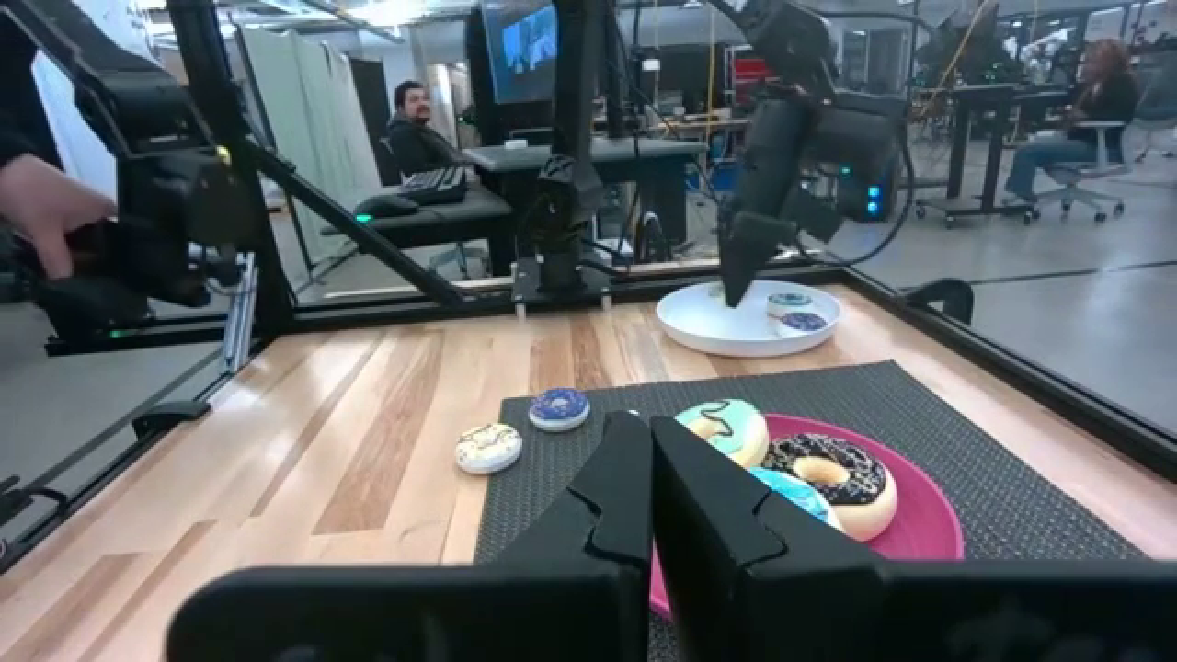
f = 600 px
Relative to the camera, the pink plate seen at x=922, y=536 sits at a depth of 0.313 m.
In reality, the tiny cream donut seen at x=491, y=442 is 0.047 m wide.
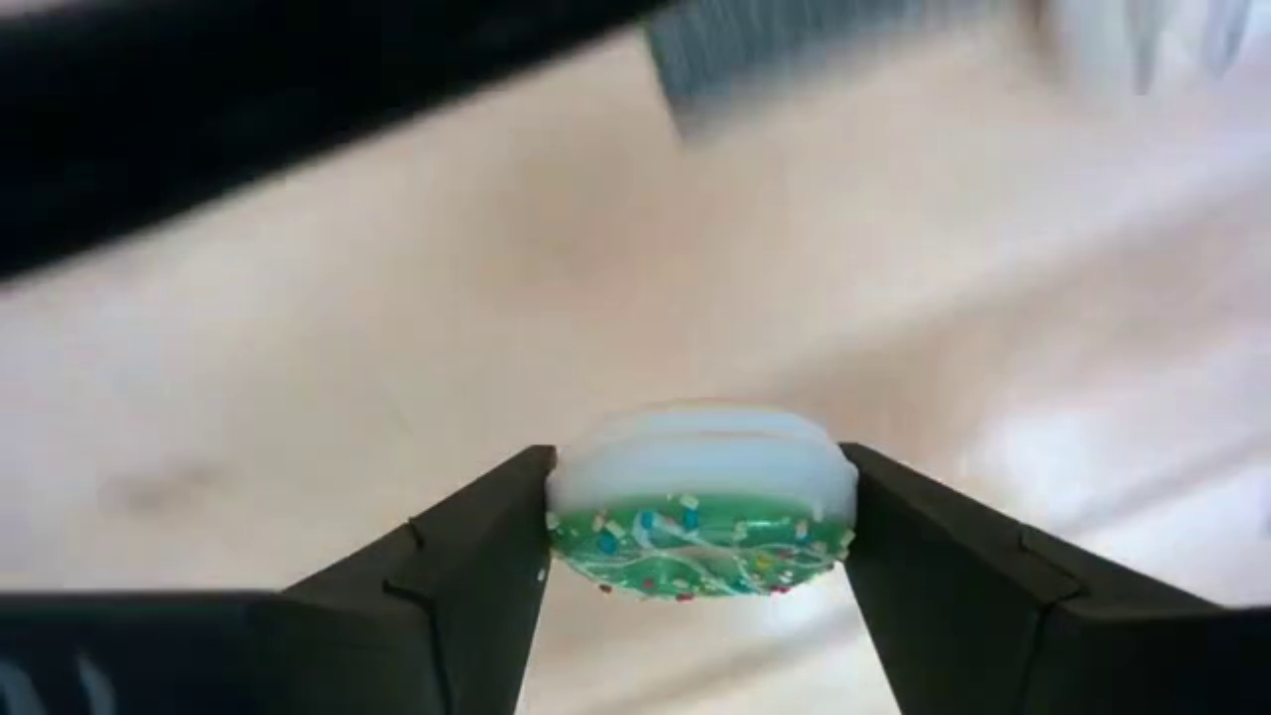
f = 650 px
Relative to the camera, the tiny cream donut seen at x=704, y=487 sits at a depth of 0.081 m.
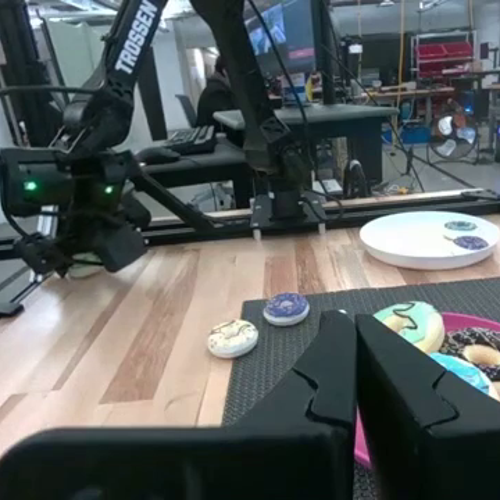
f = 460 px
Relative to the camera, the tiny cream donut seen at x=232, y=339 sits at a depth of 0.428 m.
